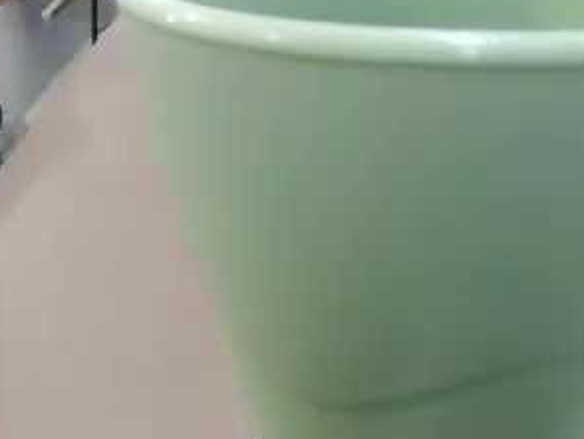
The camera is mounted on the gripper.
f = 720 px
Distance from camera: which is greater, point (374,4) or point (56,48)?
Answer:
point (56,48)
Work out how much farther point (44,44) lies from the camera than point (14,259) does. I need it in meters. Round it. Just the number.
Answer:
2.5
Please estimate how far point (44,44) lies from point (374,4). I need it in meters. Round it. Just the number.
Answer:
2.9
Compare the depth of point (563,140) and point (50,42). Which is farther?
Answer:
point (50,42)
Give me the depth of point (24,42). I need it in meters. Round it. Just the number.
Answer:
2.7
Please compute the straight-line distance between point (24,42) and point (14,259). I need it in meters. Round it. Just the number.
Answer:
2.7
